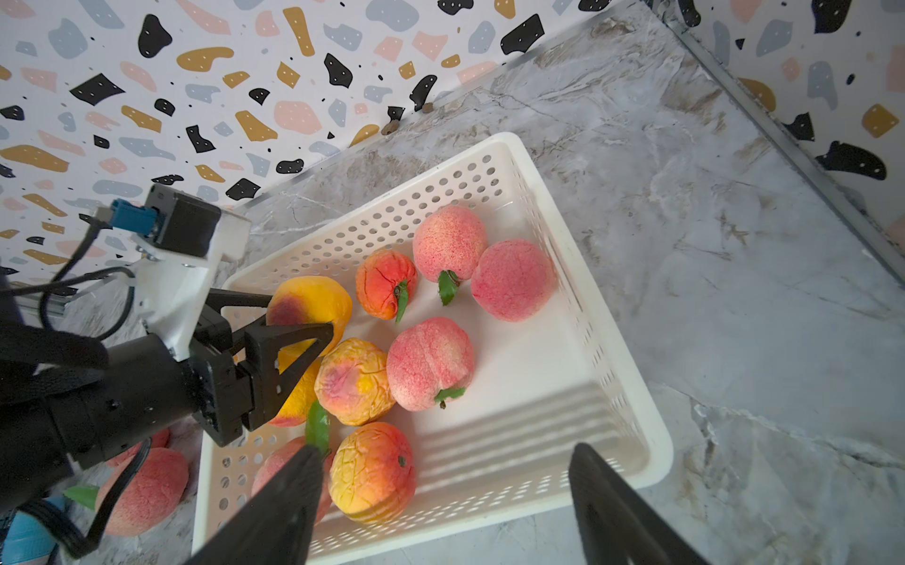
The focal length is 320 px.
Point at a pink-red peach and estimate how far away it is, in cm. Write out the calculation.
Pixel: (431, 351)
Endpoints: (387, 371), (474, 356)
Size in the image = sqrt((474 - 387)^2 + (371 - 356)^2) = 88 px
Physical size: about 7.0 cm
Depth = focal length * physical size / size in the image = 320 * 7.0 / 88 = 25.5 cm
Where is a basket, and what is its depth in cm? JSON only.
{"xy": [557, 391], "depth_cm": 26.3}
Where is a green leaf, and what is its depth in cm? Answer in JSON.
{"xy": [448, 281], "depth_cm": 30.2}
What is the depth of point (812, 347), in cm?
21.6
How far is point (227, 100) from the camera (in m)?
0.430
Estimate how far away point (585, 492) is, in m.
0.086
